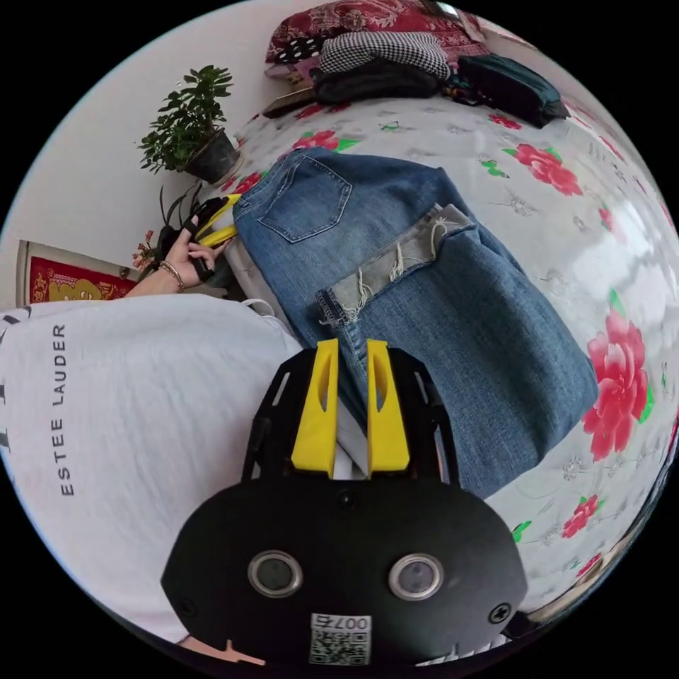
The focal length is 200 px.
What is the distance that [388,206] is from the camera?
322 millimetres

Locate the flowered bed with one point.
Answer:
[566,212]

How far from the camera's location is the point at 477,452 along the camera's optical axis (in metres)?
0.213

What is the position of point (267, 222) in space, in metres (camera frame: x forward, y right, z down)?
(0.433, -0.188, -0.317)

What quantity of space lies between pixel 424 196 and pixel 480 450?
1.403 feet

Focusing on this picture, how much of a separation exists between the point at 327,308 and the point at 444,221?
0.241m

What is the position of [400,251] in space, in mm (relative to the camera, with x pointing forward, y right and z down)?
(303, 100, -159)

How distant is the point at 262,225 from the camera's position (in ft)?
1.431

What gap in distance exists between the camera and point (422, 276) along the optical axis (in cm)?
29.6

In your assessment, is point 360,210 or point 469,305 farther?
point 360,210

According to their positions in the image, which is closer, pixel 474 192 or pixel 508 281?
pixel 508 281

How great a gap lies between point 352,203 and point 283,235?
173 millimetres

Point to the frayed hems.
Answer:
(385,265)

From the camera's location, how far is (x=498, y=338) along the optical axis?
0.218 metres

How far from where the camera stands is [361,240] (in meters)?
0.341

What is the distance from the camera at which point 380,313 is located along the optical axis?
1.027ft

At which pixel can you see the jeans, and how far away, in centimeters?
(424, 283), 29.4 centimeters

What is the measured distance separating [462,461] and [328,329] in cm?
29.4

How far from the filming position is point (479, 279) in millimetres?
227
